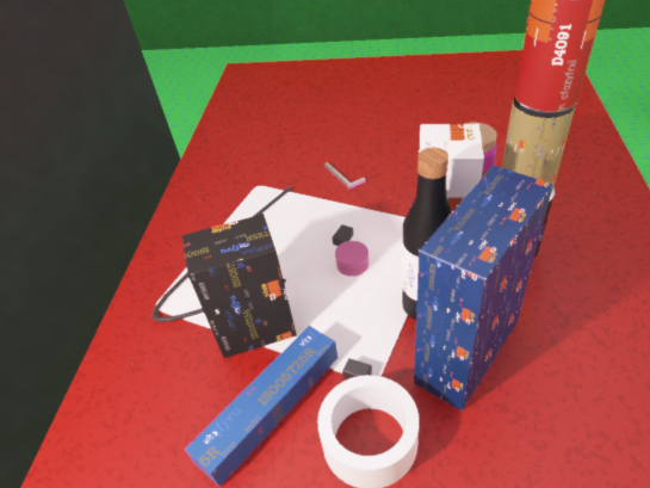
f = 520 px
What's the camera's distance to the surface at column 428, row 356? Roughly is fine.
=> Around 54cm.
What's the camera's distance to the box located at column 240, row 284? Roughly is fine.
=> Around 57cm.
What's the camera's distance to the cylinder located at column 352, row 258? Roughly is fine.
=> Around 71cm.
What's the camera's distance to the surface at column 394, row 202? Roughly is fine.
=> Around 83cm.
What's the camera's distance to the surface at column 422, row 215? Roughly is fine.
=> Around 54cm.
